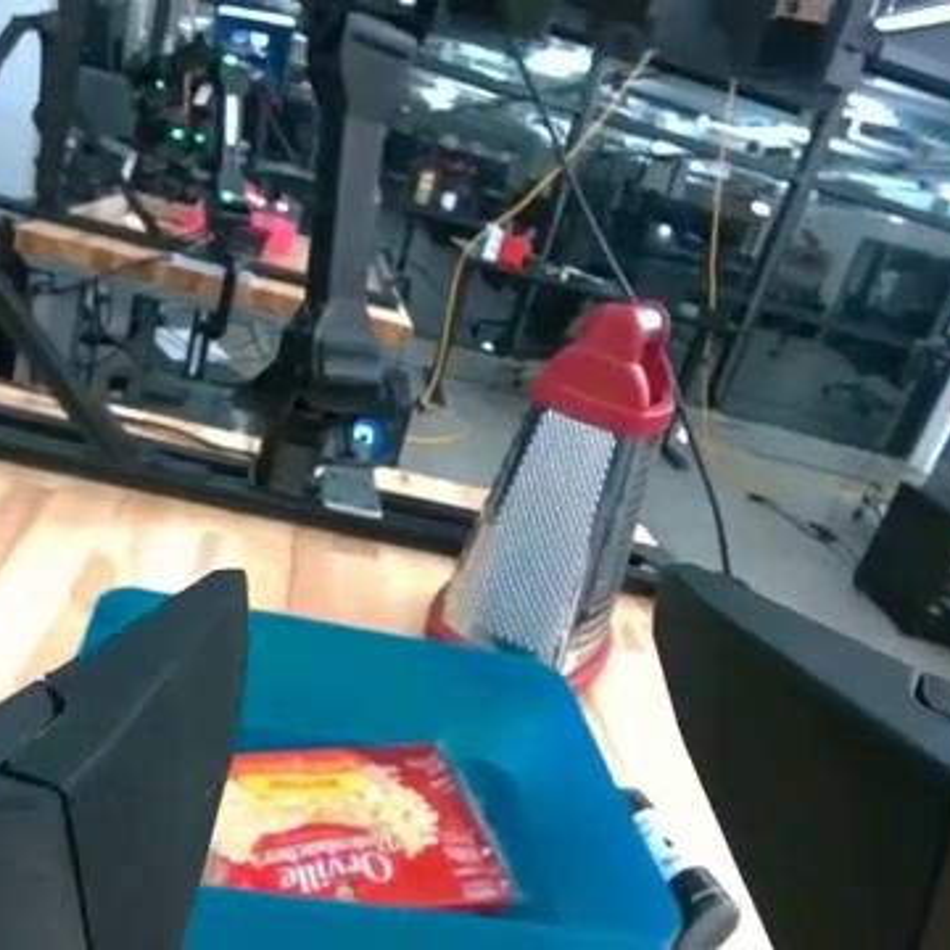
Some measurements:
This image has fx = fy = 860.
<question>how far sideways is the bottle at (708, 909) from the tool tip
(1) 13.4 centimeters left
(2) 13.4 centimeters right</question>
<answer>2</answer>
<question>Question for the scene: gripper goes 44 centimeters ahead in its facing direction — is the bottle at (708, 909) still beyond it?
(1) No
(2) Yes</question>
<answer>1</answer>
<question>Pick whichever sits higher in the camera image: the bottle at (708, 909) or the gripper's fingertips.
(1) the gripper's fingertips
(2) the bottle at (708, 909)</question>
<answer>1</answer>
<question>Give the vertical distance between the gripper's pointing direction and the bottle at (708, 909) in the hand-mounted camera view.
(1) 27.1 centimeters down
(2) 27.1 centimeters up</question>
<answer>1</answer>
